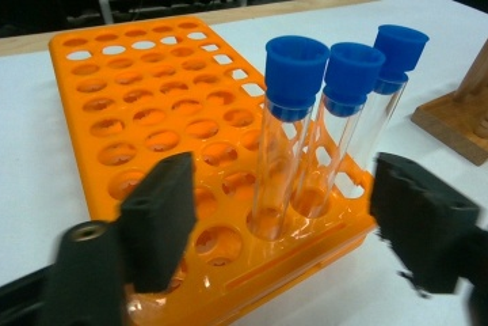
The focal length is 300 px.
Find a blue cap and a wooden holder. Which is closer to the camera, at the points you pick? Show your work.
Blue cap: at (285, 49), depth: about 7.8 cm
Wooden holder: at (471, 118), depth: about 25.0 cm
Compare the depths: 7.8 < 25.0
Closer: blue cap
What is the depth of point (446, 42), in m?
0.400
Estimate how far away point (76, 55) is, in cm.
22.1
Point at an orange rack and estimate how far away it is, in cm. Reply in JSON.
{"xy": [161, 90], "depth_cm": 19.0}
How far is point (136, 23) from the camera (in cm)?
25.1
